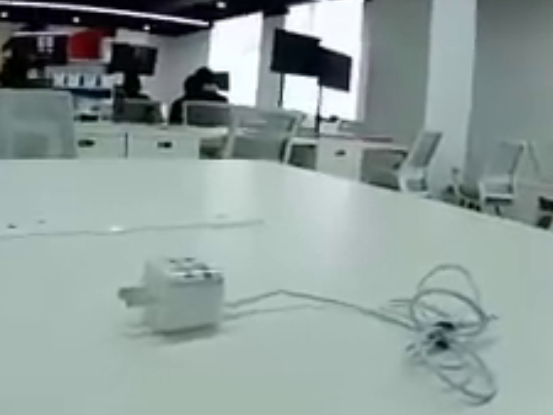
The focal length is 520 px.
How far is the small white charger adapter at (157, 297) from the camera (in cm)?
28.8
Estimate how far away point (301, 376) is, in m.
0.245
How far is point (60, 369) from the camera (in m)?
0.234
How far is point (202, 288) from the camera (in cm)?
28.2
